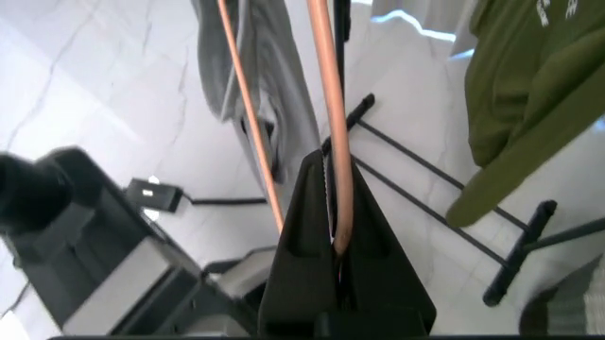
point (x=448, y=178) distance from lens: 1.085m.
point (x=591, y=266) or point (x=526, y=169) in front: Point (x=526, y=169).
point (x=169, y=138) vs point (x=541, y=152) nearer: Point (x=541, y=152).
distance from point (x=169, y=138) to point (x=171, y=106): 0.169m.
